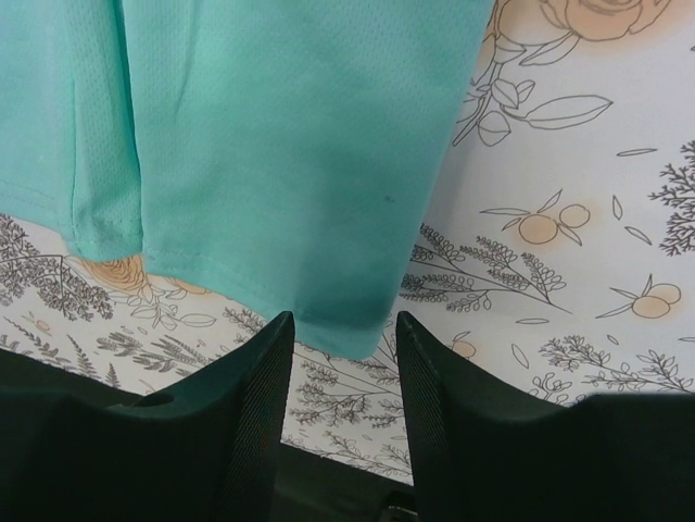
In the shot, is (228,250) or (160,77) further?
(228,250)

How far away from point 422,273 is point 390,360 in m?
0.050

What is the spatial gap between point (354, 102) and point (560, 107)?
0.055 m

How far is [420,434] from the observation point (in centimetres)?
9.6

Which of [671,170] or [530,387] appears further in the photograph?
[530,387]

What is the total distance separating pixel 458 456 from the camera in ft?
0.207

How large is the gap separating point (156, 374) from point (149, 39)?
0.604ft

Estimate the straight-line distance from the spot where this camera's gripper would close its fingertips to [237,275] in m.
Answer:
0.047

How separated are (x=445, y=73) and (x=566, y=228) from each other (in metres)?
0.063

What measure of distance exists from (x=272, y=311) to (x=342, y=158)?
7.0 cm

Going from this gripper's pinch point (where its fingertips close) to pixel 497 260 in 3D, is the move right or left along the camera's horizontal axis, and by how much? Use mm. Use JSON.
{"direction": "right", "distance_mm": 52}

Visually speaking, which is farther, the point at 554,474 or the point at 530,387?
the point at 530,387

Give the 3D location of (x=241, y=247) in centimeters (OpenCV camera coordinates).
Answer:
(-3.9, -0.7, 15.8)

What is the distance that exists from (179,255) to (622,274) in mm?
154

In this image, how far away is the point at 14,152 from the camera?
0.166 m

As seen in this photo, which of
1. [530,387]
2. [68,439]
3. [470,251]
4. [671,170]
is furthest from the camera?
[530,387]

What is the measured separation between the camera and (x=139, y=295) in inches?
8.04

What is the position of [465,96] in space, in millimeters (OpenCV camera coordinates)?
(33, -47, 118)

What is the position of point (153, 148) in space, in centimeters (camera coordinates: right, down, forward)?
(-6.2, -3.8, 13.6)

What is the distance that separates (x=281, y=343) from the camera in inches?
4.70

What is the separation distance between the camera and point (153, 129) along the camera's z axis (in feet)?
0.436

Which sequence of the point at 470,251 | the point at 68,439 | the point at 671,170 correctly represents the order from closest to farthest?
the point at 68,439, the point at 671,170, the point at 470,251

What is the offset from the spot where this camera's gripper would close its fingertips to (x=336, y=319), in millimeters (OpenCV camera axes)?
(-3, 1, 9)

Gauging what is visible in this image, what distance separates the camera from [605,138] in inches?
4.51

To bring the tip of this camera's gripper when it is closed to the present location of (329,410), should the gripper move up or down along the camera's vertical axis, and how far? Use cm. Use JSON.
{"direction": "down", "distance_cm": 5.5}

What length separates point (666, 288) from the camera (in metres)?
0.135

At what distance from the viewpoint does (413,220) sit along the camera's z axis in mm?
130
